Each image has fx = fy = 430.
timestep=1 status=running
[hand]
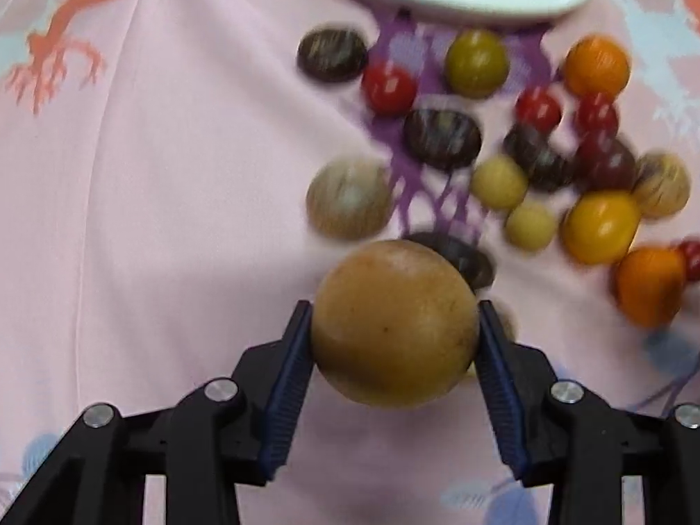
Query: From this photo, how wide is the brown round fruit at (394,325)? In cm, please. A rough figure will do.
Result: 4 centimeters
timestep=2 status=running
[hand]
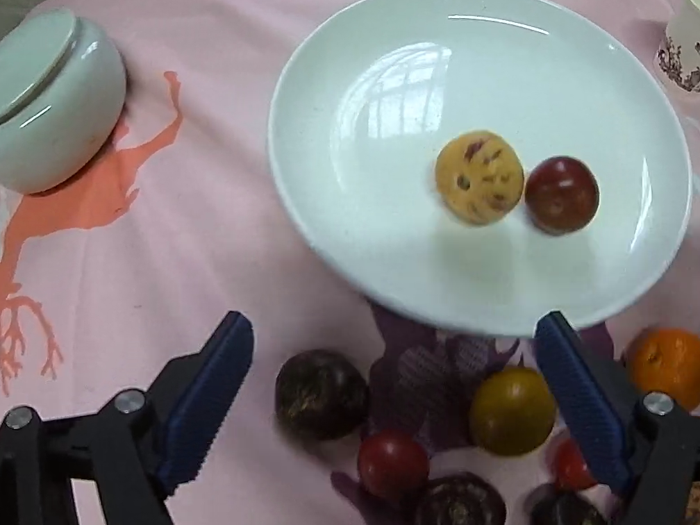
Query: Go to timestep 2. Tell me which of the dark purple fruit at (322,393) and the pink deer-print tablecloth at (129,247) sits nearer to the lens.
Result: the dark purple fruit
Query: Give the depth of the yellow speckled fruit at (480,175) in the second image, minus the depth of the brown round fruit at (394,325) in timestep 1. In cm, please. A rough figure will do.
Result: 11 centimeters
